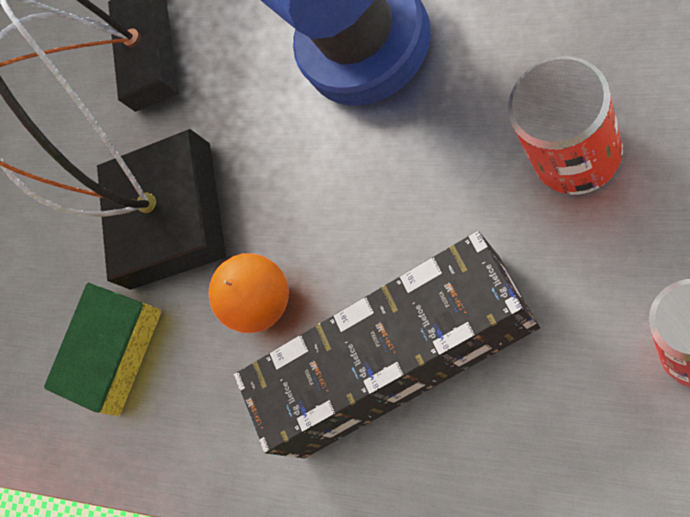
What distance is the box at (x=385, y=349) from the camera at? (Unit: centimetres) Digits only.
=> 66.4
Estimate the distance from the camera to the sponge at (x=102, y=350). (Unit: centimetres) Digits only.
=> 81.5
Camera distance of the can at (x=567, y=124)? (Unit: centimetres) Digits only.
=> 62.1
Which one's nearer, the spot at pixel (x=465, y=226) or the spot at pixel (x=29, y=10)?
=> spot at pixel (x=465, y=226)
